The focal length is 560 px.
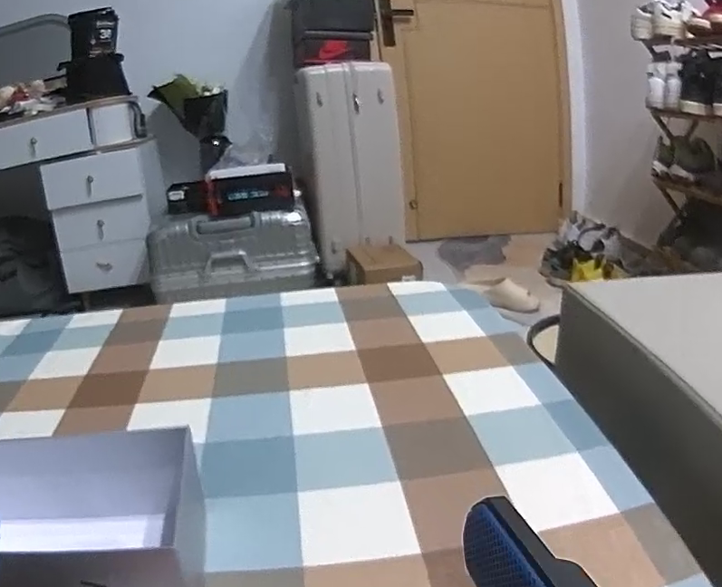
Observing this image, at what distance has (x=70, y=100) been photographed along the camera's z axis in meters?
1.580

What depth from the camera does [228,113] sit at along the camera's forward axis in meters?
2.012

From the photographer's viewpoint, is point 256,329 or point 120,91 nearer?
point 256,329

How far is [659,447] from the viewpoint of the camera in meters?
0.337

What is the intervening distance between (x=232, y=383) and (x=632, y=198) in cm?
201.9

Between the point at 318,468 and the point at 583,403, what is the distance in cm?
24.9

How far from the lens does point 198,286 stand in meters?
1.509

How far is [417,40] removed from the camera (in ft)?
6.800

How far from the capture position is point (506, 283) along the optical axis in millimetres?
1633

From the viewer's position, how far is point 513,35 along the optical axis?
211.9cm

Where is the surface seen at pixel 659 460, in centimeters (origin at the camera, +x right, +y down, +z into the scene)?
(21.2, 10.6, 33.5)

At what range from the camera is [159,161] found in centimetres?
198.2

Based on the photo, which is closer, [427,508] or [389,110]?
[427,508]

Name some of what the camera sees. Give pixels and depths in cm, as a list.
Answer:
- checked cloth (353, 433): 37.8 cm
- grey box (56, 523): 27.8 cm

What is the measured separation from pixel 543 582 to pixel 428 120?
225.5cm

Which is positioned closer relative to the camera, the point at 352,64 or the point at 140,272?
the point at 352,64

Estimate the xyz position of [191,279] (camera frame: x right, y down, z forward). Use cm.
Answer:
(-46.8, -4.2, 150.4)

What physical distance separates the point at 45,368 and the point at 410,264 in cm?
117.0
